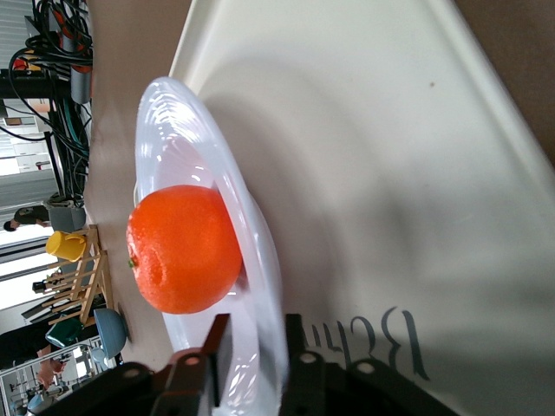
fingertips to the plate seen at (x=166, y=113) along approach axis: 0.04 m.
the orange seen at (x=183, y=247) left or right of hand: Left.
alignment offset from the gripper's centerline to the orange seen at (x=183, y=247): 0.04 m left / 0.04 m up.
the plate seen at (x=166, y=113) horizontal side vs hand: Left.
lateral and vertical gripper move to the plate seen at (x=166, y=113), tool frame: 0.05 m left / 0.11 m up.
